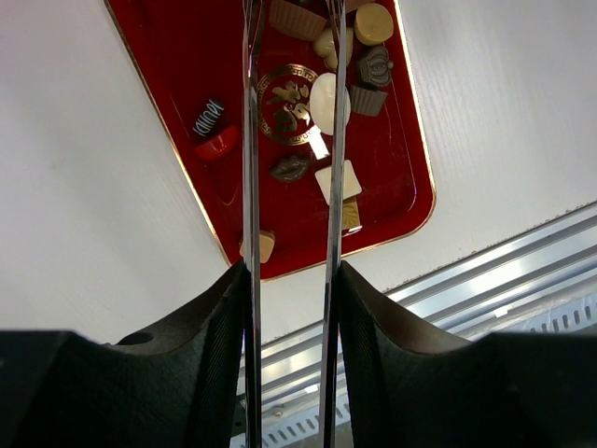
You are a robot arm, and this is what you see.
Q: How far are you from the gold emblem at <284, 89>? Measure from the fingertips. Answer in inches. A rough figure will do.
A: That's about 6 inches.
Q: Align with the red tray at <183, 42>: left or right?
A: I'm going with left.
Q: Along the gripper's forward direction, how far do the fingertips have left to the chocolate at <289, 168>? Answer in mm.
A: 120 millimeters in the pointing direction.
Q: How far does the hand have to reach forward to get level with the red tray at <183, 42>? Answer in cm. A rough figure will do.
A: Something like 16 centimeters.
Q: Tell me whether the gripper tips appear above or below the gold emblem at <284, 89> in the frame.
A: The gripper tips appear below the gold emblem at <284, 89> in the frame.
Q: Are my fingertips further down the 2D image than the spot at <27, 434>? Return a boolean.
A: False.
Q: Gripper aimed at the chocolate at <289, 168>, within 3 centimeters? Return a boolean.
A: False
